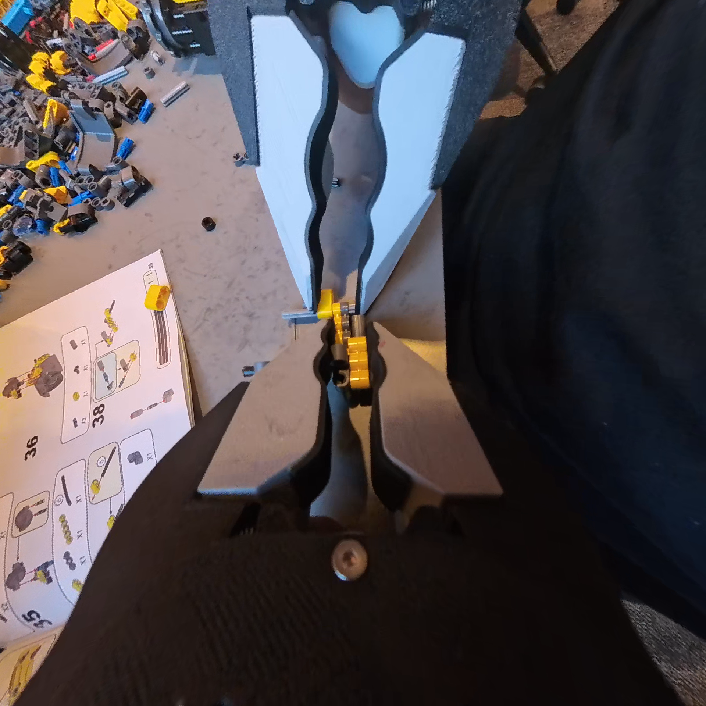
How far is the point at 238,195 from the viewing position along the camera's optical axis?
0.191m

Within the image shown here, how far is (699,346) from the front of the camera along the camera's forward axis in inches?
3.29

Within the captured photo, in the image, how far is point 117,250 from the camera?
0.197 metres

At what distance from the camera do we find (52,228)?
21.3 cm

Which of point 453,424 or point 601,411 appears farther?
point 601,411

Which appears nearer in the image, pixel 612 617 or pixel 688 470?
pixel 612 617

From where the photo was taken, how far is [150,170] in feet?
0.687

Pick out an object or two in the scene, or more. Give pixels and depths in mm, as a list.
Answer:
- grey table [214,267]: 181 mm
- open instruction booklet [88,382]: 173 mm

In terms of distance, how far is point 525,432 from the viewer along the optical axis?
14.2 cm

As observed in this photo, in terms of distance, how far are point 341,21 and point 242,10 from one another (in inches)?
1.32

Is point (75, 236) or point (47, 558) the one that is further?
point (75, 236)

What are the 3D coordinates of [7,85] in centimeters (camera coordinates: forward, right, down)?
(24.9, -29.0, -22.4)

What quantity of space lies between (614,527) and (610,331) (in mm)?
86

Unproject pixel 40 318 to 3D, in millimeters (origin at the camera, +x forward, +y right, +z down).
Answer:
(193, -204, -22)

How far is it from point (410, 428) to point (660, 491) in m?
0.094

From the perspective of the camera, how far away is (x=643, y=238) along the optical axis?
0.304 feet

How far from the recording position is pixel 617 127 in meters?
0.103

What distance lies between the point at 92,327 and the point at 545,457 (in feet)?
0.864
